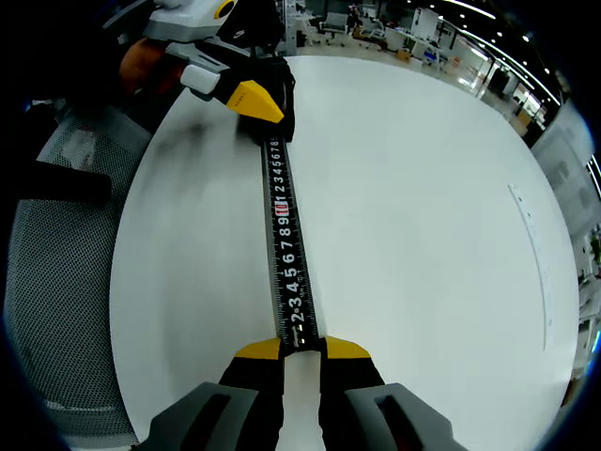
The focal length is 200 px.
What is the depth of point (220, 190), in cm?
17.1
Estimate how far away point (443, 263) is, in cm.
14.6
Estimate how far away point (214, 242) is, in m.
0.152
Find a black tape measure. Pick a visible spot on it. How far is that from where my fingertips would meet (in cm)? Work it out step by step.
Where the fingertips would meet: pixel (309, 331), depth ≈ 12.5 cm
Black tape measure: pixel (291, 284), depth ≈ 12.2 cm
Forward = object depth - fingertip depth = 12.2 - 12.5 = -0.3 cm
Right of the fingertips ≈ -1.2 cm
Down from the fingertips ≈ -3.4 cm
Total distance = sqrt(forward^2 + right^2 + down^2) = sqrt((-0.3)^2 + (-1.2)^2 + (-3.4)^2) = 3.6 cm
